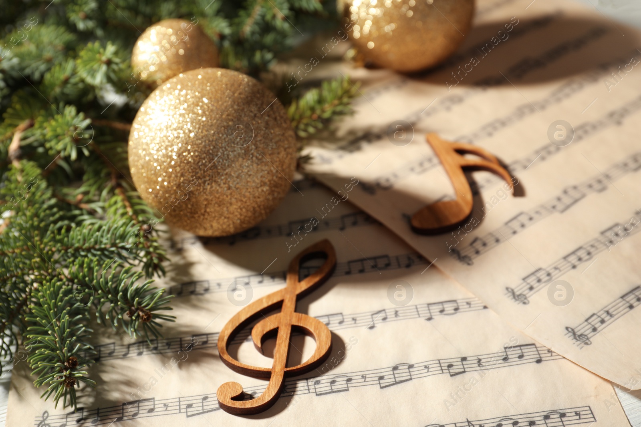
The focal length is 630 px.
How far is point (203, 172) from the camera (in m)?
0.223
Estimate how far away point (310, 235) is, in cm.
25.9
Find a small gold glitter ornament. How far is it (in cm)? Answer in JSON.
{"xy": [212, 151], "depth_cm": 22.2}
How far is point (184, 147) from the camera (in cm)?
22.1
